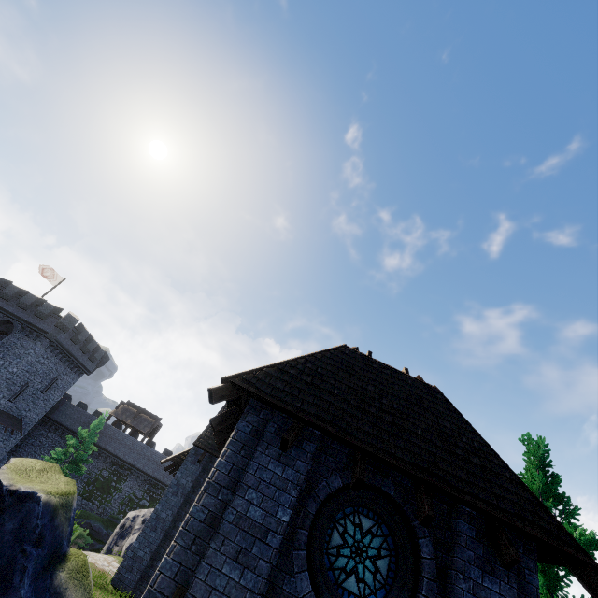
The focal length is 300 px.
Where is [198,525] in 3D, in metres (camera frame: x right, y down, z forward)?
(-1.64, 3.70, 4.89)

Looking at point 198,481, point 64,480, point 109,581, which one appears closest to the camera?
point 64,480

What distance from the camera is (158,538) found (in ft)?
44.5

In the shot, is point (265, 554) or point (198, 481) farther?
point (198, 481)

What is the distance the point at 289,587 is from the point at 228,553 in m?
1.13

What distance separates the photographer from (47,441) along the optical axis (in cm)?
3903

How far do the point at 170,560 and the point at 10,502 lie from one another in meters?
2.61

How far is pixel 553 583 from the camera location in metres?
7.14

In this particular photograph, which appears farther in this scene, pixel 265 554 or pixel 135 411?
pixel 135 411

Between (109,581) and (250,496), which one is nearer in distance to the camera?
(250,496)

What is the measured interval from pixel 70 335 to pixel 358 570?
4059 centimetres

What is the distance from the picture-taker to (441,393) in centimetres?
855

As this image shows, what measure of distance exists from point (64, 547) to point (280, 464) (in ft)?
12.1

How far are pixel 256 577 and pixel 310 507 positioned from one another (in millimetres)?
1279

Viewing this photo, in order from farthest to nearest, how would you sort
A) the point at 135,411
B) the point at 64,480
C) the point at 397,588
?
the point at 135,411 > the point at 64,480 > the point at 397,588

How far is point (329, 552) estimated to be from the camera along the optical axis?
526 centimetres

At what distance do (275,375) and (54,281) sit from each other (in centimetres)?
4283

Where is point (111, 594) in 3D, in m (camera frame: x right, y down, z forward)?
(-7.34, 11.58, 11.71)

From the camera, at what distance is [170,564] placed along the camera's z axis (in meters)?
4.57

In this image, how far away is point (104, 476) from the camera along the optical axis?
37.8 meters

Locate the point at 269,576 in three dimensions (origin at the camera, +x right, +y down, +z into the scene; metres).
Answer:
(-0.47, 4.40, 4.75)

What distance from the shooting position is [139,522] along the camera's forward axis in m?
20.8

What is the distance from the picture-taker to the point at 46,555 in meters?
4.45
